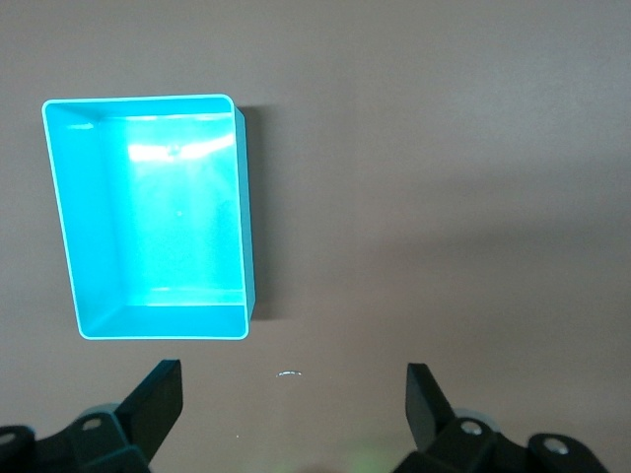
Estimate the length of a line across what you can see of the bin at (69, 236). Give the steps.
Physical size ≈ 32.4 cm
Opposite edges: (143, 98), (155, 338)
Size in pixels = √((155 − 143)² + (338 − 98)²) = 240 px
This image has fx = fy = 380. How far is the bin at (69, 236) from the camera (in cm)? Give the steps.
Depth = focal length × physical size / size in pixels = 380 × 32.4 / 240 = 51.3 cm
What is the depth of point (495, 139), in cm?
55.9
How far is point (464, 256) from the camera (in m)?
0.598
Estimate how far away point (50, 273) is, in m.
0.622
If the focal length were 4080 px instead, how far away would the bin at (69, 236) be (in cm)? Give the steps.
Depth = focal length × physical size / size in pixels = 4080 × 32.4 / 240 = 550.8 cm
